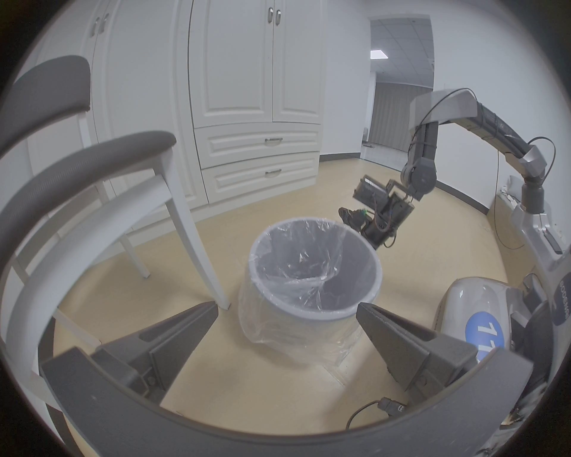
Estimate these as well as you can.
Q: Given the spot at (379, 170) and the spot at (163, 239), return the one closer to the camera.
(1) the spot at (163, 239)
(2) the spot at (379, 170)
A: 1
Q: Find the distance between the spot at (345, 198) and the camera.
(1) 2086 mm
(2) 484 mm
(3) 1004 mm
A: 3
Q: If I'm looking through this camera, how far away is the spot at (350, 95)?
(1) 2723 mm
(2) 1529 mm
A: 2
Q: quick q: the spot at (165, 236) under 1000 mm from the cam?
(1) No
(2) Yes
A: 2
